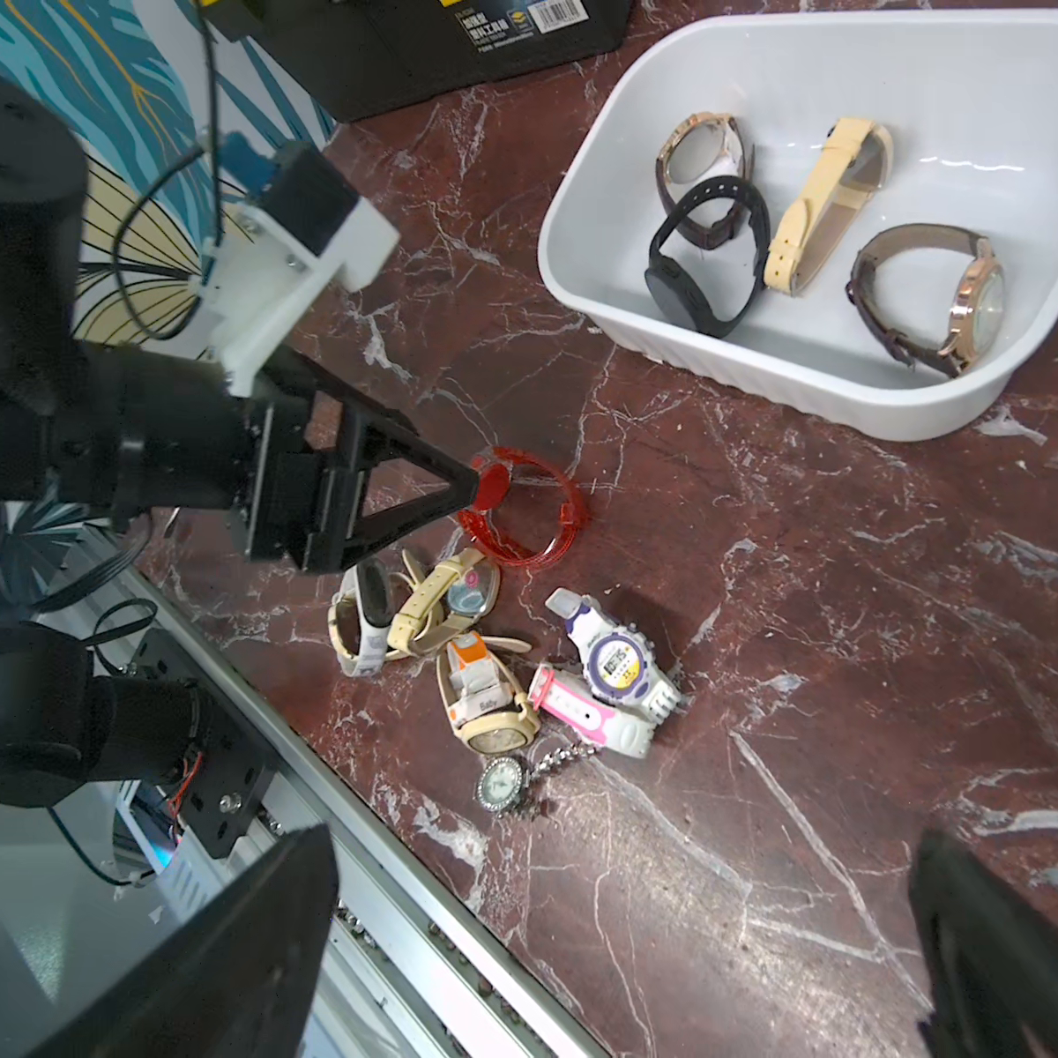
If the image were flipped so that up becomes down, which side of the brown watch at x=980, y=295 would the black watch at x=681, y=299 be on, right or left?
Left.

Is pulling the black watch at x=681, y=299 to the left in the photo a way to move it away from the gold-cased watch at x=851, y=170?
Yes.

Does the brown watch at x=980, y=295 come before or after the image centre in a right-to-left scan?
Before.

